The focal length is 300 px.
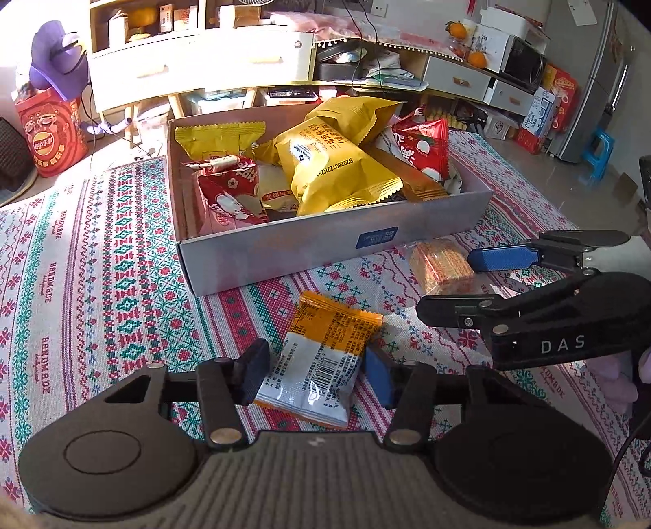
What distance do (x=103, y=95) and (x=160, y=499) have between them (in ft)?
3.67

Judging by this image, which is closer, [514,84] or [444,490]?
[444,490]

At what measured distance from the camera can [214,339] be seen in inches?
6.44

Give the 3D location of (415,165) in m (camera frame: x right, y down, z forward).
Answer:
(0.077, -0.088, 0.215)

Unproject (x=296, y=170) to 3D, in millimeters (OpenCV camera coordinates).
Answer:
(-15, -77, 206)

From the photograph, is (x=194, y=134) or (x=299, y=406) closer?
(x=299, y=406)

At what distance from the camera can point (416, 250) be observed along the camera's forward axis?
0.655ft

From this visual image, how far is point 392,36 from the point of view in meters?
0.90

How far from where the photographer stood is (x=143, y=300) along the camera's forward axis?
171mm

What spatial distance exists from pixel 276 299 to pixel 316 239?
0.04 metres

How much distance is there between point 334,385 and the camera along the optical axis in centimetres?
14.2

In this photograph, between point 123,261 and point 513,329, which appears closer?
point 513,329

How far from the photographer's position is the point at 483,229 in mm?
262

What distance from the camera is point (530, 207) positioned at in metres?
0.32

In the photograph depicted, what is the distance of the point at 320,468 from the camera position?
0.167ft

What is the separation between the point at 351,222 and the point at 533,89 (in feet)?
6.66

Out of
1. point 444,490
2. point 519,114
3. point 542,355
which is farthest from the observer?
point 519,114

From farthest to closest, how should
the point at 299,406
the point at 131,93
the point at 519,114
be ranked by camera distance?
the point at 519,114
the point at 131,93
the point at 299,406

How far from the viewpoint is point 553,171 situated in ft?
4.81

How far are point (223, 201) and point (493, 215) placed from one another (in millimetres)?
269

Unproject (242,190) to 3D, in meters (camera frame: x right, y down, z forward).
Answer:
(-0.041, -0.048, 0.159)

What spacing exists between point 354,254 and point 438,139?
0.10 meters

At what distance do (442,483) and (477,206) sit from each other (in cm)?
24.0
